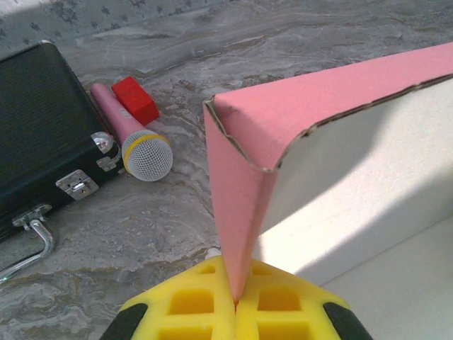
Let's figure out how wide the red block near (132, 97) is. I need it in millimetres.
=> 33 millimetres.
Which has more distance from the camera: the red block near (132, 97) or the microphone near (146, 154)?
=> The red block.
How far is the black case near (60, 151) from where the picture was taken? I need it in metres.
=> 0.259 metres.
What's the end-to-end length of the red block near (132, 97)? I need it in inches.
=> 2.6 inches.
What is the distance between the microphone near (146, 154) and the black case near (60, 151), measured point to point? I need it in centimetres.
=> 7.9 centimetres.
